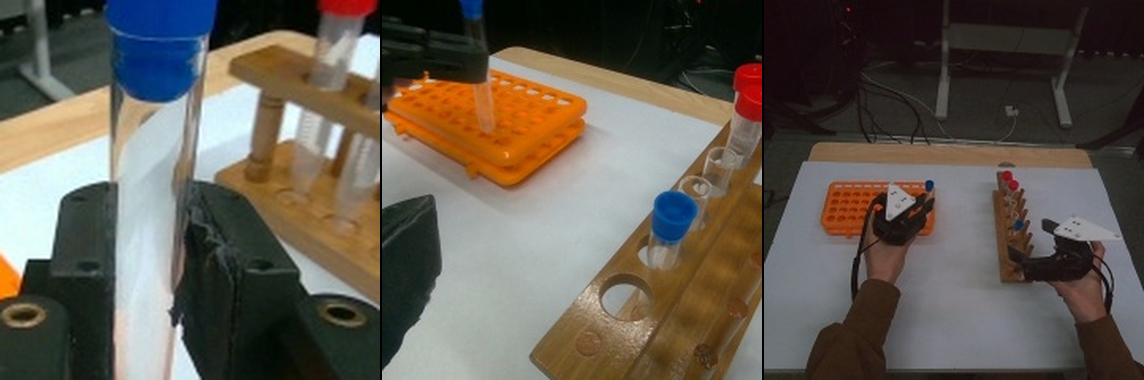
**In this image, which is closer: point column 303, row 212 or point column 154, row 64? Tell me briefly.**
Point column 154, row 64, I think.

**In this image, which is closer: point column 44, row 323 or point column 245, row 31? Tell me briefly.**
Point column 44, row 323, I think.

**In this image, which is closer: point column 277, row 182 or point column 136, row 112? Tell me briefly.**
Point column 136, row 112, I think.

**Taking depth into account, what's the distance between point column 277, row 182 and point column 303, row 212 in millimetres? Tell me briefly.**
Just about 28 millimetres.

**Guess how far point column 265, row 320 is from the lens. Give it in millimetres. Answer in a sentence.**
It's roughly 78 millimetres from the lens.

